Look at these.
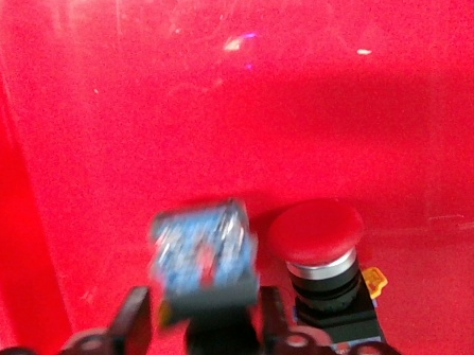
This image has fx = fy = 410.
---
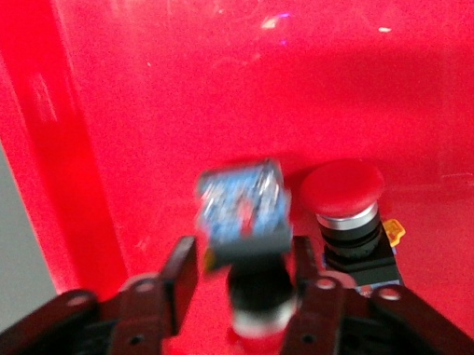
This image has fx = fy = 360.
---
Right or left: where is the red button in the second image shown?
right

